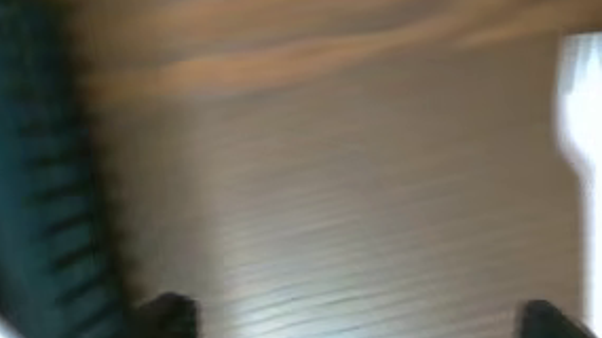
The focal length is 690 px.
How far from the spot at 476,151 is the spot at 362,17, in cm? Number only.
7.2
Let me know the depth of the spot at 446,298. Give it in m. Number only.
0.285
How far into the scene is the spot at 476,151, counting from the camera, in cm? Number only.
27.8
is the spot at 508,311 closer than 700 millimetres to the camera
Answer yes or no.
yes
